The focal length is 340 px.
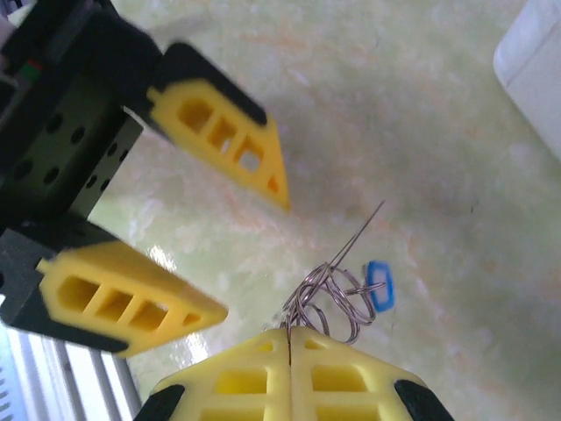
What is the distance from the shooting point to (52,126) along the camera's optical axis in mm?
101

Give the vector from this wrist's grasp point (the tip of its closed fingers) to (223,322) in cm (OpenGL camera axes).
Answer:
(-5.3, -6.1, -20.6)

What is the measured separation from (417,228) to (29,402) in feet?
1.25

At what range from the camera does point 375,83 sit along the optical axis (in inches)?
13.35

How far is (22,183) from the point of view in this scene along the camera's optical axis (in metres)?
0.10

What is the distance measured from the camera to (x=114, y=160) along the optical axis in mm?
150

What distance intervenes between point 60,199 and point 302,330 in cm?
10.6

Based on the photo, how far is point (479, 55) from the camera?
1.086ft

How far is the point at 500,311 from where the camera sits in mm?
271

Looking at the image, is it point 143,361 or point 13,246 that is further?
point 143,361

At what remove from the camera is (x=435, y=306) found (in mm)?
279

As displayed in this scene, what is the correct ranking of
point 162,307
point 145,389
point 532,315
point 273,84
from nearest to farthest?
point 162,307
point 532,315
point 145,389
point 273,84

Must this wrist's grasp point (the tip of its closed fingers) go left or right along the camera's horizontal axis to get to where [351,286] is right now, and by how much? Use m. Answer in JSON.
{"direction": "right", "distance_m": 0.057}

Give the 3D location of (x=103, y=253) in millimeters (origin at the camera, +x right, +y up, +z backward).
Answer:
(-66, -16, -124)

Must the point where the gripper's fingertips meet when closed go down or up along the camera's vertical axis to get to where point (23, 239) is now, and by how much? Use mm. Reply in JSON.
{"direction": "up", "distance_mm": 28}

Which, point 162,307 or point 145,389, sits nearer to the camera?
point 162,307

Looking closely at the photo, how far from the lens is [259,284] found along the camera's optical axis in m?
0.30

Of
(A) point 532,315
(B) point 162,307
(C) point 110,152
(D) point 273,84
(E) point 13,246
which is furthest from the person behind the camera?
(D) point 273,84

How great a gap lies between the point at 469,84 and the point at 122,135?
0.32 m

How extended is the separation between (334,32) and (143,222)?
0.28 m

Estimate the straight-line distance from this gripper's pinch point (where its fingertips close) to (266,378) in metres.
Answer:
0.03

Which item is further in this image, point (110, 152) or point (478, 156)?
point (478, 156)

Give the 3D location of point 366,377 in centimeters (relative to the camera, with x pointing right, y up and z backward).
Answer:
(1.6, -3.3, -6.6)

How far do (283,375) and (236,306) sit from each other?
243mm

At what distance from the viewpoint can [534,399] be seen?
252mm

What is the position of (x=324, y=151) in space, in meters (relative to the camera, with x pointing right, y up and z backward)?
(0.040, 0.057, -0.328)
